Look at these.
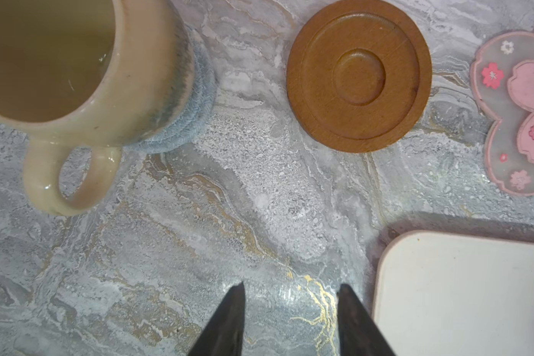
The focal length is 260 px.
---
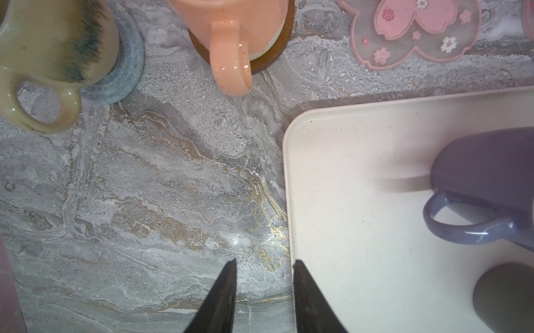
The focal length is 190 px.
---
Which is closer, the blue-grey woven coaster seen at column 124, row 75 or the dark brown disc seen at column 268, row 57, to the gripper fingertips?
dark brown disc
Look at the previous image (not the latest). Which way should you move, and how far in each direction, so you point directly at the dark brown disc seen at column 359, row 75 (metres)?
right 0.056, then up 0.047
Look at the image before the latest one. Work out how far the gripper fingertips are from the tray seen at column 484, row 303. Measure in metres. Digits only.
0.204
